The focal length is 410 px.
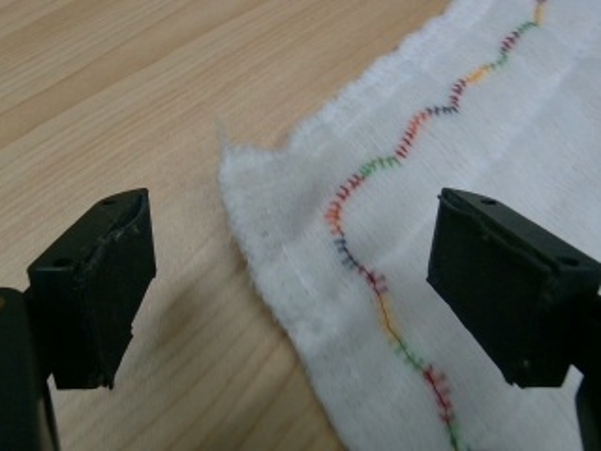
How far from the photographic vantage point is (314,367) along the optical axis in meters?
0.11

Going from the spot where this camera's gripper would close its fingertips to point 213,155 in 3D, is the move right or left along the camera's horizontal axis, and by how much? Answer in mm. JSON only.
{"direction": "left", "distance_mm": 29}

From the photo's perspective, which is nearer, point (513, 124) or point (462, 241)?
point (462, 241)

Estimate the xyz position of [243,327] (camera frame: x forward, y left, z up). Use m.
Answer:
(0.110, 0.016, -0.028)

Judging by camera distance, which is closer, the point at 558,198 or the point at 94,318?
the point at 94,318

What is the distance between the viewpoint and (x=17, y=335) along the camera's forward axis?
5.7 cm

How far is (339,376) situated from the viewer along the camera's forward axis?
0.11 metres

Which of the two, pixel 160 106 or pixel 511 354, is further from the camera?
pixel 160 106

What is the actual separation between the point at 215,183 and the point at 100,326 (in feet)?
0.22

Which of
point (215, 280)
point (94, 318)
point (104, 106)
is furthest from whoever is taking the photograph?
point (104, 106)

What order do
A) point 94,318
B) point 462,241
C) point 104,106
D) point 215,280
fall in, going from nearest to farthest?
1. point 94,318
2. point 462,241
3. point 215,280
4. point 104,106

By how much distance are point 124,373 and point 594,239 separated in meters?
0.14

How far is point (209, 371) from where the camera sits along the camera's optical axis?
105 mm

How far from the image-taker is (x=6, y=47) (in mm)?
143

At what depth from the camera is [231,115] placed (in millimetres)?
140

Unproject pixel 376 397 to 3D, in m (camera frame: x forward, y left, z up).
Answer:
(0.107, -0.019, -0.044)

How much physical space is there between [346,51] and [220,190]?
0.08m

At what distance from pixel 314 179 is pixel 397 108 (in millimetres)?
43

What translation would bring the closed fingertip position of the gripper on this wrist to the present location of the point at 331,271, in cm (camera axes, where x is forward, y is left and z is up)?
(0.8, -0.9, -1.1)

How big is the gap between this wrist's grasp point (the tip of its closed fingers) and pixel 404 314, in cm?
3.7

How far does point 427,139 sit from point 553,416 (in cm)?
8.8

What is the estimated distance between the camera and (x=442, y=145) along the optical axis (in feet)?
0.47

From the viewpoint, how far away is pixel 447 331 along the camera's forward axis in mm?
116

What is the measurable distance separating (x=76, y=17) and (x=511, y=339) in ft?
0.59

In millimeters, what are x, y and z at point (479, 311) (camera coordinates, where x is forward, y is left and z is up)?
(85, -36, -17)

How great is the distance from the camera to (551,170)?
0.471 ft

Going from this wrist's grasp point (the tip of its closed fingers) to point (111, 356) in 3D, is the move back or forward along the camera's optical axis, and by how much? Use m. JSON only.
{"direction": "back", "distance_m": 0.038}
